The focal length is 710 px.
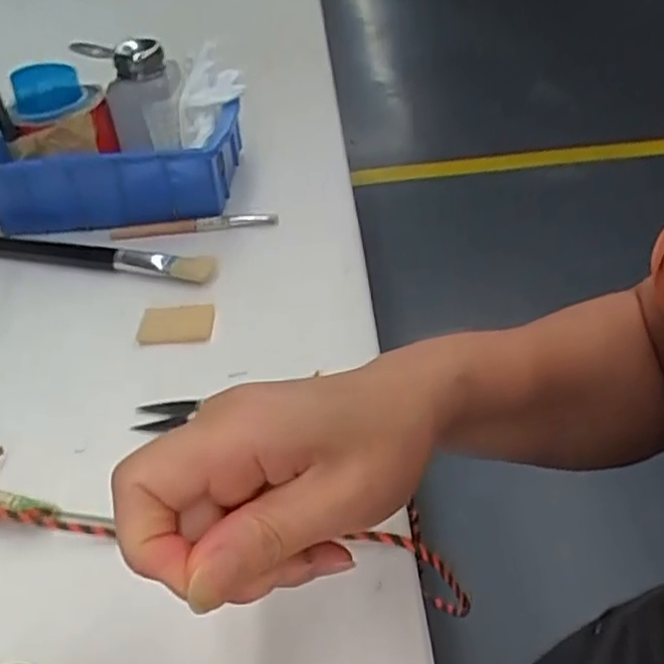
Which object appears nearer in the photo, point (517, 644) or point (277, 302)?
point (517, 644)

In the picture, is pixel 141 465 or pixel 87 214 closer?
pixel 141 465

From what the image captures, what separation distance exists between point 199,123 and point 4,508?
0.340m

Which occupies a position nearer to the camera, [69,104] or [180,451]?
[180,451]

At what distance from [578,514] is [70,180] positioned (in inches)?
17.26

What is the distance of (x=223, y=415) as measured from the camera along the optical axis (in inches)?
8.59

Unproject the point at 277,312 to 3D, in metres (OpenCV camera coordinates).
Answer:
(-0.047, -0.017, 0.613)

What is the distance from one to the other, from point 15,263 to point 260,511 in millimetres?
412

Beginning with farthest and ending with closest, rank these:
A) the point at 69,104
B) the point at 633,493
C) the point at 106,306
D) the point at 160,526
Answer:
the point at 69,104
the point at 106,306
the point at 633,493
the point at 160,526

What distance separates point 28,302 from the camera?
544 millimetres

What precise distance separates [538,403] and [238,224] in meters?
0.303

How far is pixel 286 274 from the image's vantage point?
0.589 m

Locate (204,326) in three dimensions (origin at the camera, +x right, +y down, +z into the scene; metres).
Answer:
(-0.081, -0.004, 0.454)

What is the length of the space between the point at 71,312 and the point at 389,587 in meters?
0.339

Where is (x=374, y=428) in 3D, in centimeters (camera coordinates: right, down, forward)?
(1.4, 3.1, 23.0)

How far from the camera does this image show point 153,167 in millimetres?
529

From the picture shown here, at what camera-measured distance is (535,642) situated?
19.57 inches

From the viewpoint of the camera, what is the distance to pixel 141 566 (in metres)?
0.205

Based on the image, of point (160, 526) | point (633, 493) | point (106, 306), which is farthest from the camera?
point (106, 306)

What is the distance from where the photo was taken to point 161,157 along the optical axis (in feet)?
1.713

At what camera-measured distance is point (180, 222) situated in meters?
0.545

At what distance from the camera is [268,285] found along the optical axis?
58.6cm

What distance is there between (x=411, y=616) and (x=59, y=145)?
46.4 cm
